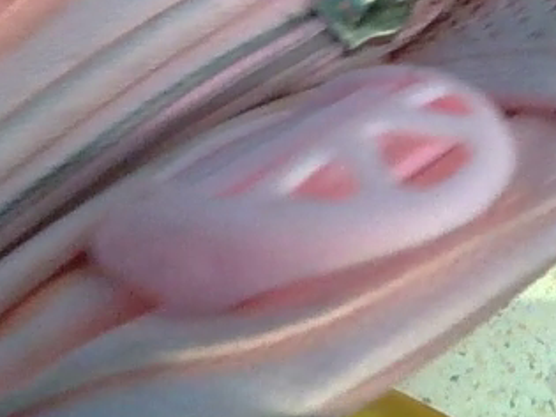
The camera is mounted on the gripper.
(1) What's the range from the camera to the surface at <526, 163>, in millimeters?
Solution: 64 mm
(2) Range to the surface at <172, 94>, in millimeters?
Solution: 82 mm
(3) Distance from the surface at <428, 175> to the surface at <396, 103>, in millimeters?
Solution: 8 mm
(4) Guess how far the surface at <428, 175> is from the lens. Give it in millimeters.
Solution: 61 mm
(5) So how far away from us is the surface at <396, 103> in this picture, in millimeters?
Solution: 66 mm
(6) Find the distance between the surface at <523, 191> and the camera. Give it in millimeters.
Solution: 63 mm
